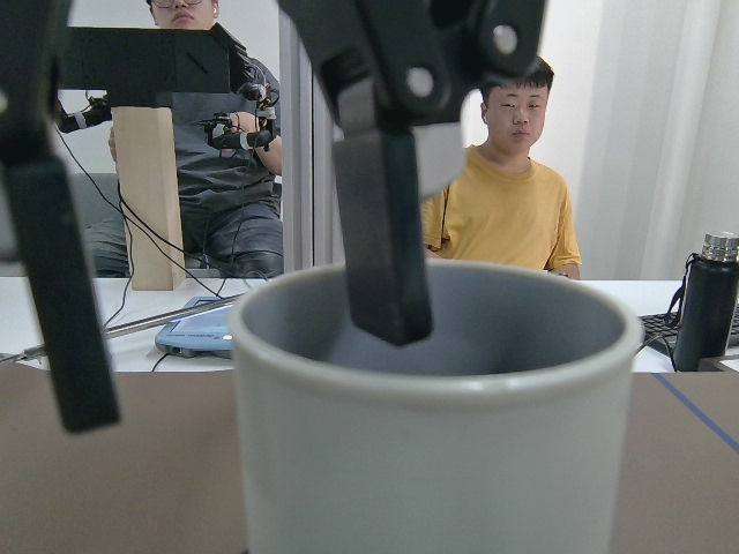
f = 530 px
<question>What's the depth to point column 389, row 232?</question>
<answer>0.11 metres</answer>
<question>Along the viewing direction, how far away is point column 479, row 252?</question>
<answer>1.55 metres</answer>
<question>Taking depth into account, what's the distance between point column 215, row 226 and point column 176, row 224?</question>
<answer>0.31 metres</answer>
